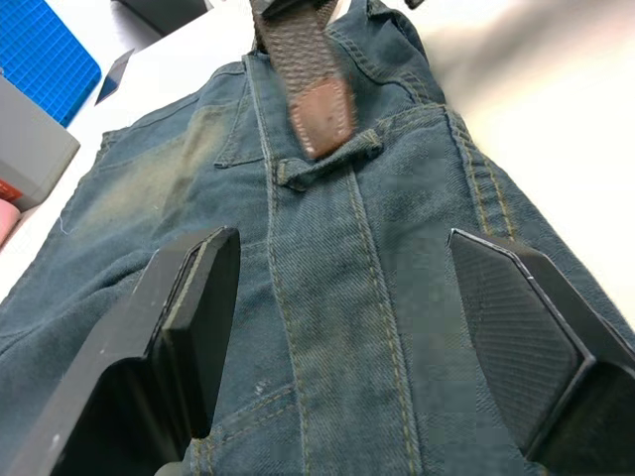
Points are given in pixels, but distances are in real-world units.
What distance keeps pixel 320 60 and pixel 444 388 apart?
0.544ft

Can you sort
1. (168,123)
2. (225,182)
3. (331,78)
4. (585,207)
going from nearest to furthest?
(585,207) → (331,78) → (225,182) → (168,123)

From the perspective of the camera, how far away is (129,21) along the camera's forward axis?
814 millimetres

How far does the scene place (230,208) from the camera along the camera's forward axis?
243mm

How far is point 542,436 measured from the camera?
0.066 metres

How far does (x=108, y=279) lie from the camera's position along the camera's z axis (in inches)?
9.61

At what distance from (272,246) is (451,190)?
3.26 inches

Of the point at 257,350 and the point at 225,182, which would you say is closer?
the point at 257,350

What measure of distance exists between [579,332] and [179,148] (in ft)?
1.136

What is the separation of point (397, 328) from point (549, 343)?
0.081 meters

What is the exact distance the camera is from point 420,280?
15.0 centimetres

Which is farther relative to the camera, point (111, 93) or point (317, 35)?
point (111, 93)

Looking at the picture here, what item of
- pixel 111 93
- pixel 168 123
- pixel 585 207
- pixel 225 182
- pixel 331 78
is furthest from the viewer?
pixel 111 93

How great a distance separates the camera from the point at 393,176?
0.565 feet

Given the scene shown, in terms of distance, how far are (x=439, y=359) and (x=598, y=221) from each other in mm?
83

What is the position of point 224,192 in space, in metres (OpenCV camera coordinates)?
(-0.060, -0.029, 0.258)

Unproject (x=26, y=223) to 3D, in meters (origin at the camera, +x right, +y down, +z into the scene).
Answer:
(-0.324, -0.015, 0.435)

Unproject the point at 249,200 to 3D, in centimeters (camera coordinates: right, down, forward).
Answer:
(-4.0, -2.2, 23.9)

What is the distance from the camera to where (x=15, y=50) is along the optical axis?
545mm

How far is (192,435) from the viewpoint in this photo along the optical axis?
2.74 inches

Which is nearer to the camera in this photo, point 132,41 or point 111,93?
point 111,93

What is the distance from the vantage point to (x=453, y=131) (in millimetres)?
174

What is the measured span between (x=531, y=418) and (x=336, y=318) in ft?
0.310
